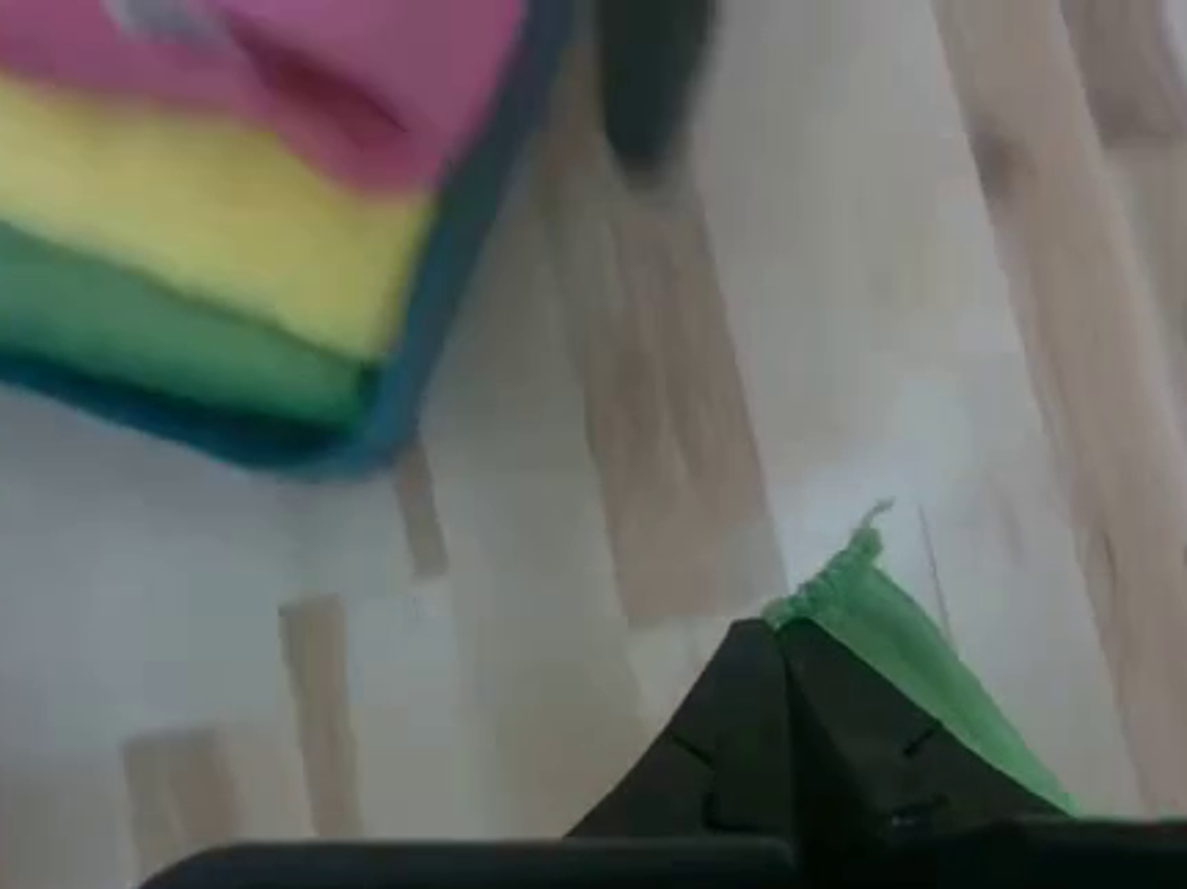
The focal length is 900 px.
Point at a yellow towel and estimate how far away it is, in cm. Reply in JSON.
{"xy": [166, 191], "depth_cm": 17.4}
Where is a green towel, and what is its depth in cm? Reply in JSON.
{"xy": [56, 306], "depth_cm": 19.5}
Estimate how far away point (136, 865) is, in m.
0.218
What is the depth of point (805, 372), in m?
0.258
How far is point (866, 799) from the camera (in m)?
0.065
